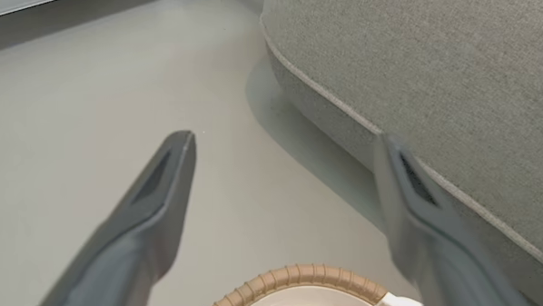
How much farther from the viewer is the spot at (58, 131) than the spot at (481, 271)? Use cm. 38.3 centimetres
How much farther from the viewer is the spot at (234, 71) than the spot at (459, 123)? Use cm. 24.5 centimetres
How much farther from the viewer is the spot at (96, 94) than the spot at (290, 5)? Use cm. 11.1 centimetres
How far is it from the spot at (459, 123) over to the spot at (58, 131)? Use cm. 38.4 centimetres
